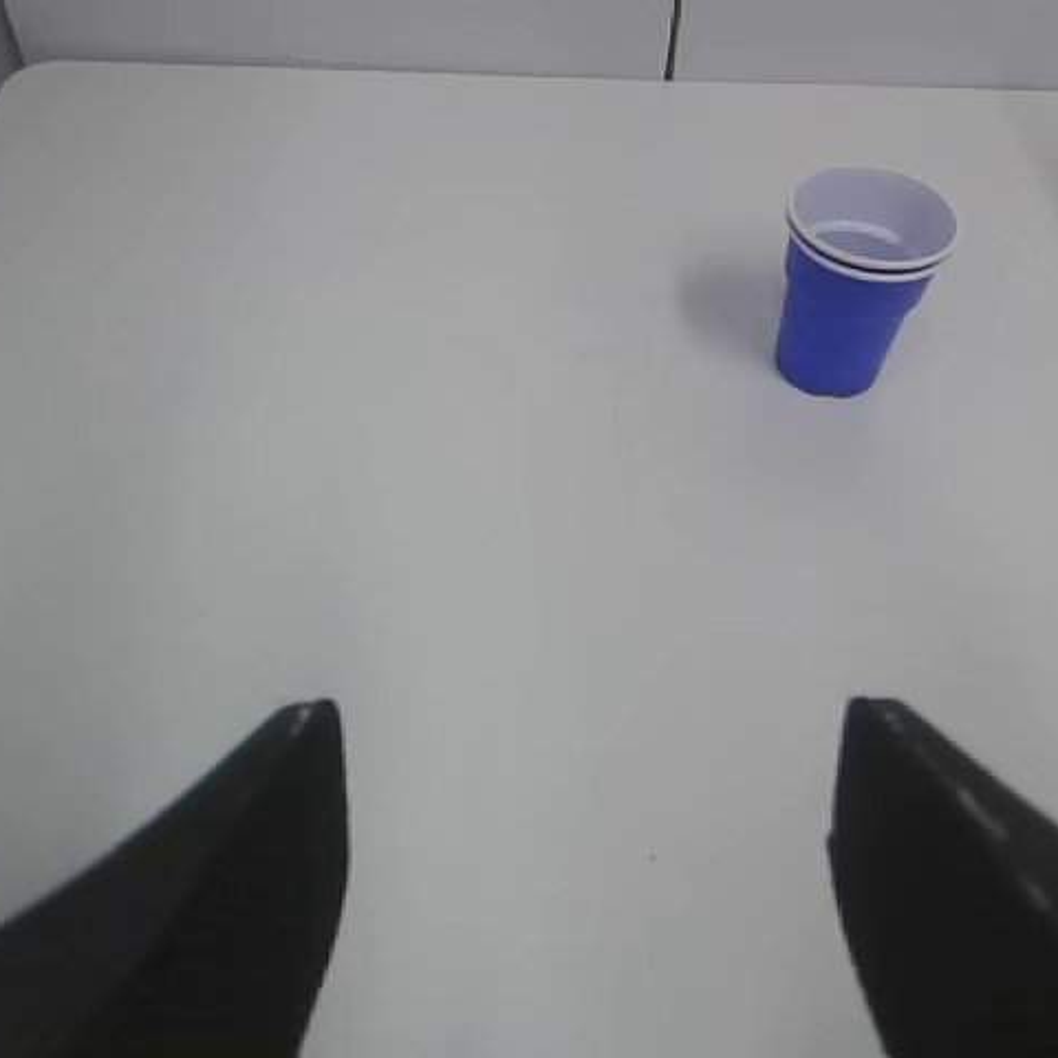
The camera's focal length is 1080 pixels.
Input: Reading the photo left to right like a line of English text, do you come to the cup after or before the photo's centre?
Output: after
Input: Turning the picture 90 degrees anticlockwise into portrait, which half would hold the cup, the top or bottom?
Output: top
